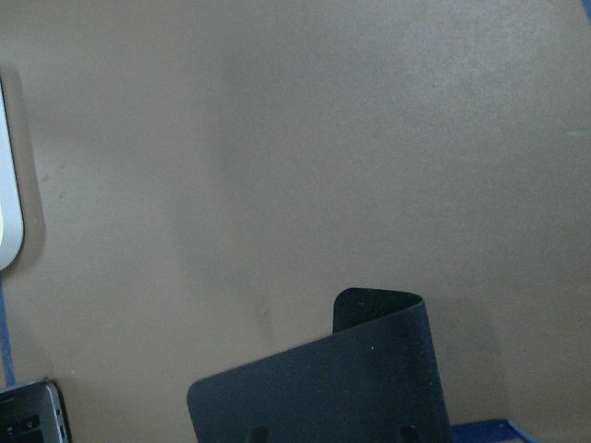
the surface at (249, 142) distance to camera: 24.7 cm
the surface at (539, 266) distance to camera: 19.0 cm
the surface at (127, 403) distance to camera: 26.1 cm
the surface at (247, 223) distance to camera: 24.3 cm
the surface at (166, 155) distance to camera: 26.6 cm
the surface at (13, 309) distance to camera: 30.2 cm
